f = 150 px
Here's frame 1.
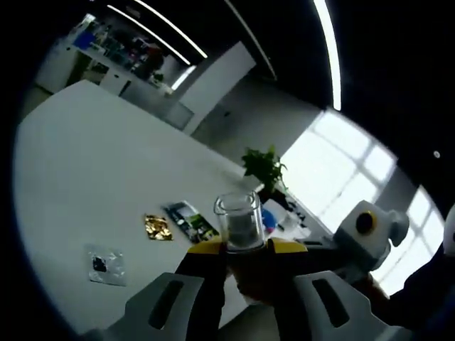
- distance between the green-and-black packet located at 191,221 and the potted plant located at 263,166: 0.77 m
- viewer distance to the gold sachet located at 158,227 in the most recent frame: 0.28 m
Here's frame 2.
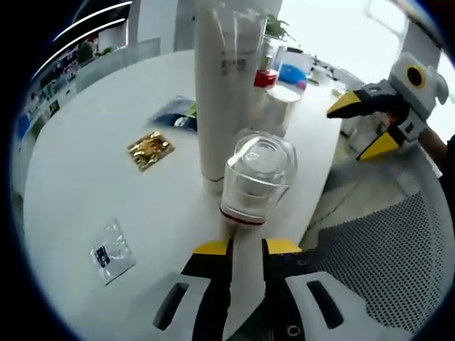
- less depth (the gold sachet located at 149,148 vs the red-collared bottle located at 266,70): the red-collared bottle
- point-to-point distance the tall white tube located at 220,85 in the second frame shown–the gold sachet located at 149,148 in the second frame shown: 0.18 m
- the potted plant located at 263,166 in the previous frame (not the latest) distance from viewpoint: 1.08 m
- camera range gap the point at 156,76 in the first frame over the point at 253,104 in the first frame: 0.61 m
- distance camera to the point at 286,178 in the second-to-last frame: 2.44 m
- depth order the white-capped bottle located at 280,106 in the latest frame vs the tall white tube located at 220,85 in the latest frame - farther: the white-capped bottle
